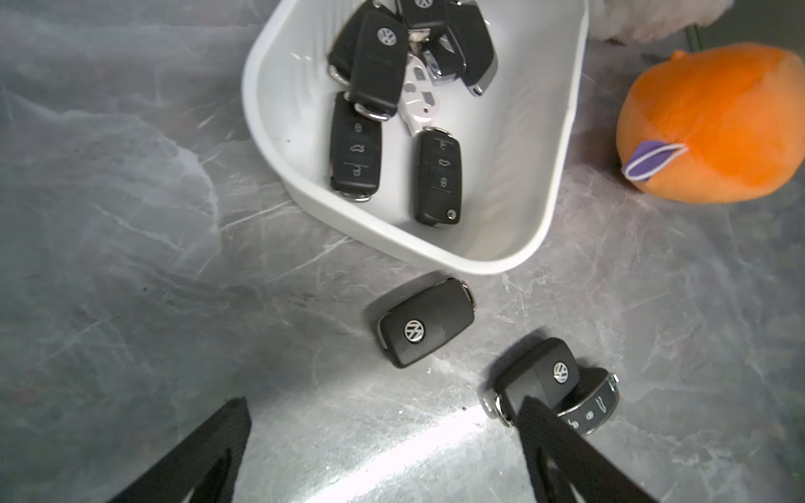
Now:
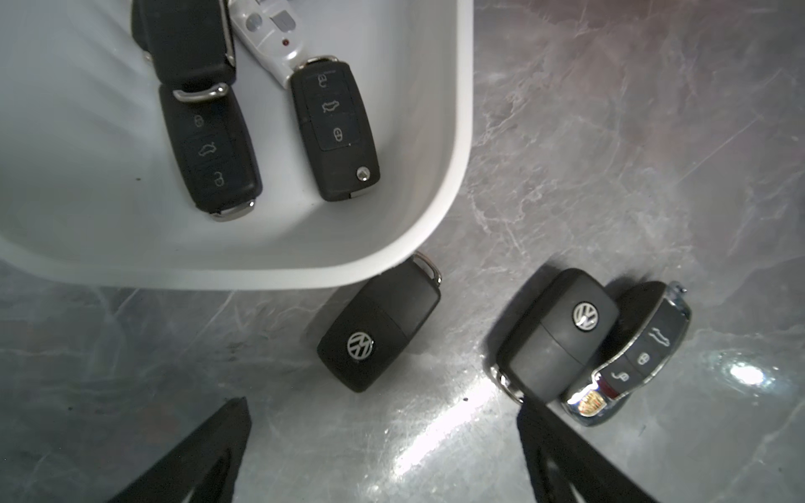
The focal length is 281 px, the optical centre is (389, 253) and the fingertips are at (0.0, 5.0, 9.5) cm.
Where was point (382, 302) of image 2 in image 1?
[435, 307]
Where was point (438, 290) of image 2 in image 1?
[473, 315]
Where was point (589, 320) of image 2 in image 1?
[562, 375]
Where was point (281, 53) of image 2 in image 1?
[420, 115]
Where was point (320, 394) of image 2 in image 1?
[360, 361]
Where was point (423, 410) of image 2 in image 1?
[432, 405]
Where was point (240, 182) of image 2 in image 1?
[369, 180]
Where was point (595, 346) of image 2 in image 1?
[561, 397]
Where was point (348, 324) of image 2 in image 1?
[408, 312]
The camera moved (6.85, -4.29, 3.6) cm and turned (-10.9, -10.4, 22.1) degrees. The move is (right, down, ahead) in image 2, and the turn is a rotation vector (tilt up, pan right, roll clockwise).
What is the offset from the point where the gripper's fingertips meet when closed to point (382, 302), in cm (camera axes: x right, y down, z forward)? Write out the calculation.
Same point in image 1: (435, 307)
Lens distortion: small
With the camera's turn undone = (435, 307) rotated by (10.9, 10.4, -22.1) degrees = (495, 223)
Parallax in x = 495 - 382 = 113 px
Pixels from centre = 495 - 389 = 106 px
Depth = (focal length * move right - pixels from centre * move ahead) / parallax = (281 * 6.85 - 106 * 3.6) / 113 = (1924.85 - 381.6) / 113 = 1543.25 / 113 = 13.7 cm
Right of the camera ≈ -0.4 cm
Down from the camera ≈ 2.2 cm
From the fingertips = (right, down, depth) - fingertips = (-0.4, 2.2, 13.7) - (0.0, 5.0, 9.5) = (-0.4, -2.8, 4.2) cm
If I closed now, would that point be between the fingertips? no
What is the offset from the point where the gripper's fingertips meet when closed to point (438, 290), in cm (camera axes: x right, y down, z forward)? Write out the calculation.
Same point in image 1: (473, 315)
Lens distortion: small
With the camera's turn undone = (473, 315) rotated by (10.9, 10.4, -22.1) degrees = (538, 216)
Parallax in x = 538 - 438 = 100 px
Pixels from centre = 538 - 389 = 149 px
Depth = (focal length * move right - pixels from centre * move ahead) / parallax = (281 * 6.85 - 149 * 3.6) / 100 = (1924.85 - 536.4) / 100 = 1388.45 / 100 = 13.9 cm
Right of the camera = (x - centre x) * depth / focal length = (438 - 389) * 13.9 / 281 = 2.4 cm
Down from the camera = (y - centre y) * depth / focal length = (290 - 253) * 13.9 / 281 = 1.8 cm
From the fingertips = (right, down, depth) - fingertips = (2.4, 1.8, 13.9) - (0.0, 5.0, 9.5) = (2.4, -3.2, 4.4) cm
If I closed now, would that point be between the fingertips? no
